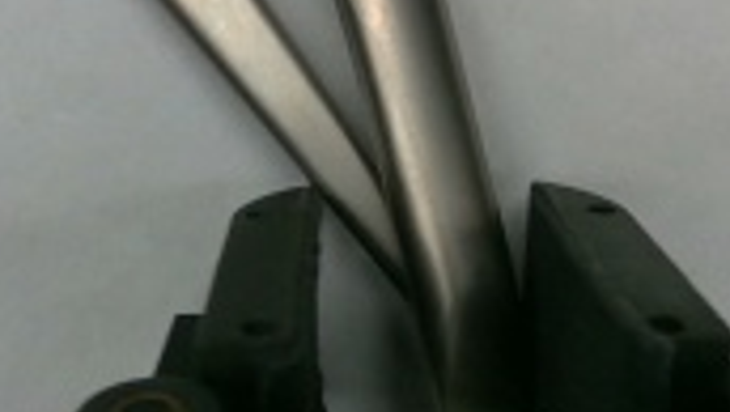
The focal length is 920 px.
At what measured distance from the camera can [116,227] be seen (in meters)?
0.11

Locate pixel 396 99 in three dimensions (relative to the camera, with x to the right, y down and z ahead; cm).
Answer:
(0.4, -1.2, 10.3)

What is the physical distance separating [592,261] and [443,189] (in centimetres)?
2.3

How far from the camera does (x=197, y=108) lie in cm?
10.7

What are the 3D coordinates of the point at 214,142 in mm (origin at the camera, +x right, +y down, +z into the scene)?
(-18, -7, 107)

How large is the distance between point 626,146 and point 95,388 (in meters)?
0.07

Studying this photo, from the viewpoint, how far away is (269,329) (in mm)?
73

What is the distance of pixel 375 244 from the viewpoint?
0.10m

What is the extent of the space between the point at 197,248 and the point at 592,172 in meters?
0.05

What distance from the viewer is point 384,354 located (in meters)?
0.11

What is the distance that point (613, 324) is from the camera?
0.07m

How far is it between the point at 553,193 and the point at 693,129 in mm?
22

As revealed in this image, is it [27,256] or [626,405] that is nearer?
[626,405]

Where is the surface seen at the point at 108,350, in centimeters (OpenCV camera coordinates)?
(-3.0, 1.7, 10.8)

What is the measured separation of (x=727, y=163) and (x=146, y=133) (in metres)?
0.07

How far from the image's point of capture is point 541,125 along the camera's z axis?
108mm

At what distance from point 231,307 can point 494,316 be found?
0.095ft

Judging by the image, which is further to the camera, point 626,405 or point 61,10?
point 61,10

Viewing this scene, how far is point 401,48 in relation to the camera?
103 mm

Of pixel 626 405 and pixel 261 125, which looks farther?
pixel 261 125

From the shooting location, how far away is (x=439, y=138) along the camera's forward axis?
104 millimetres
